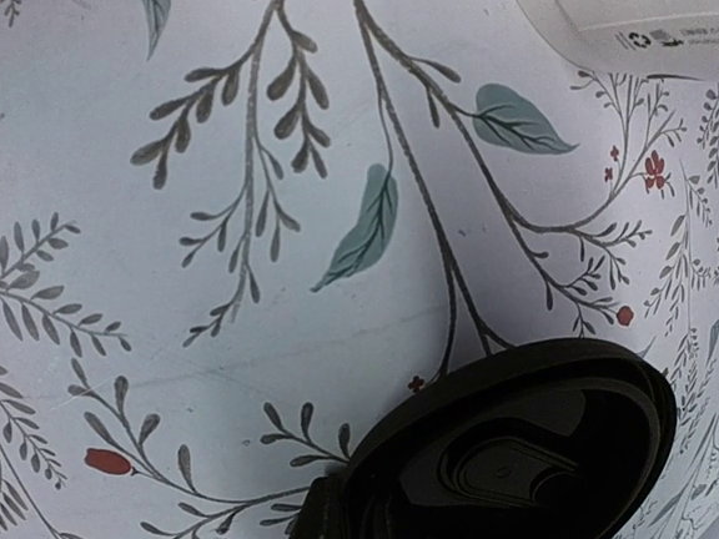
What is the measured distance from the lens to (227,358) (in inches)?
3.22

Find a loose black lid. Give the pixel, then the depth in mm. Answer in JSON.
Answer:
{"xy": [512, 459], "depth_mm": 99}

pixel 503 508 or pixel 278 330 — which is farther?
pixel 503 508

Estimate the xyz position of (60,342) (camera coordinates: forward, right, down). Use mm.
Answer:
(70, -60, 14)

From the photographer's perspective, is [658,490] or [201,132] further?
[658,490]

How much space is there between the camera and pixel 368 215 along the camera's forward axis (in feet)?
0.277

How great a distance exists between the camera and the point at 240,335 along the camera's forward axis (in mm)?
81

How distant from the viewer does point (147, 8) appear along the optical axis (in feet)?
0.202

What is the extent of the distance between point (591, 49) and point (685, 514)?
32.4cm

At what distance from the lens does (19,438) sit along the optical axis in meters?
0.069

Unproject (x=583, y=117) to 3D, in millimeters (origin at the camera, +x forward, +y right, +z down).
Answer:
(97, 59, -40)

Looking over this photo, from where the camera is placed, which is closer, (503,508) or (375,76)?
(375,76)

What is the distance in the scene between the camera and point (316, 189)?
0.080m

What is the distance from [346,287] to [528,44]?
2.85 inches

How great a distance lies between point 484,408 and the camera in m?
0.080

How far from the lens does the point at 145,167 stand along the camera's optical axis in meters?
0.069

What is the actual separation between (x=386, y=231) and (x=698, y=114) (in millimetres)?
132
